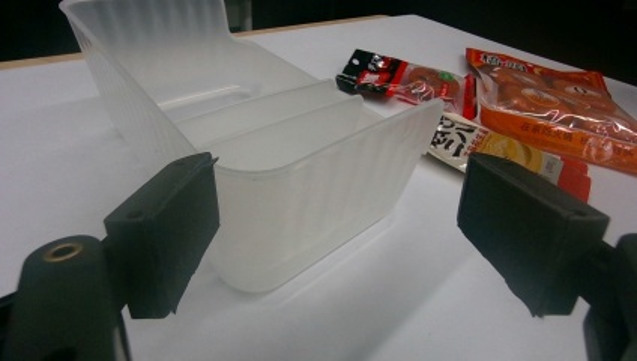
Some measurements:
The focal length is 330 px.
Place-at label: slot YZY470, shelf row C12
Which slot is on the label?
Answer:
YZY470
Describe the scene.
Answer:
A translucent, whitish divided bin sits on a white table between two dark gripper fingers. Behind it to the right are several colourful packaged items in red, orange and yellow wrappers. The background beyond the table is dark.
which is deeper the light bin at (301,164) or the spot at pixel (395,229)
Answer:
spot at pixel (395,229)
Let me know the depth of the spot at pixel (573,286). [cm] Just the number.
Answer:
7.2
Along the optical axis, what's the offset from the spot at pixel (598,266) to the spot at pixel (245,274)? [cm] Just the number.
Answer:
8.5
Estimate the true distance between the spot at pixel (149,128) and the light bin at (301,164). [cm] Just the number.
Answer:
8.9
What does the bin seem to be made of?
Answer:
Translucent plastic
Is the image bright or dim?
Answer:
It is somewhat dim, with a dark background behind the pale table.
